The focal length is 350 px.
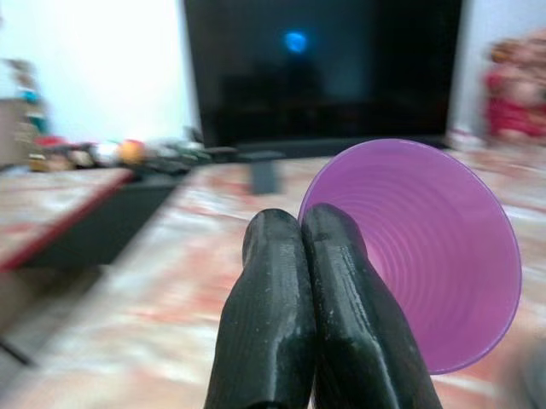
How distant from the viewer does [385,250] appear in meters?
0.155

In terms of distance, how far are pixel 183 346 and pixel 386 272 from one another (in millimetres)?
254

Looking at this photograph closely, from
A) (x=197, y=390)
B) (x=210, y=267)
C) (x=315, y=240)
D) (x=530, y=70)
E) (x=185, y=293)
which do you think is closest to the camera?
(x=315, y=240)

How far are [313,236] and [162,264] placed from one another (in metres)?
0.445

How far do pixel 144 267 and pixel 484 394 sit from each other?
0.411 m

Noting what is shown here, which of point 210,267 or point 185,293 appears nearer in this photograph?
point 185,293

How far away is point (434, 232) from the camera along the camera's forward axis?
5.51 inches

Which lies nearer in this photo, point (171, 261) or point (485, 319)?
point (485, 319)

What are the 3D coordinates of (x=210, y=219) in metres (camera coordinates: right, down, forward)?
(-0.115, 0.025, 0.619)

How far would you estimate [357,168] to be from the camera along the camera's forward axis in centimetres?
13.5

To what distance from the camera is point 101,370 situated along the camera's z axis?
1.048 feet

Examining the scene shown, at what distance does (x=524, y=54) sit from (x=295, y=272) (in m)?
1.541

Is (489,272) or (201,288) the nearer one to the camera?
(489,272)

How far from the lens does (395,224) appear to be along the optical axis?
0.149m

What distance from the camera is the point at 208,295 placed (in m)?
0.413

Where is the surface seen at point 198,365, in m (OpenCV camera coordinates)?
(-0.070, 0.145, 0.316)

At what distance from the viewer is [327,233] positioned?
0.082m

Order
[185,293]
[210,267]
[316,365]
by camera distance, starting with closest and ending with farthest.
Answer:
[316,365]
[185,293]
[210,267]

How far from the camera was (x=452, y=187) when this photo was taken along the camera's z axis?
0.430 feet

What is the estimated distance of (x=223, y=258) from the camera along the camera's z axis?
19.32 inches

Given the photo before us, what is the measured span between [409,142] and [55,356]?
0.381 m

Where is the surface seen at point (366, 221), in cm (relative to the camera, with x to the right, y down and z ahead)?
(4.0, 0.7, 15.4)

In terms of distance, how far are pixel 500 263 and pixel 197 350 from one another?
0.290 meters
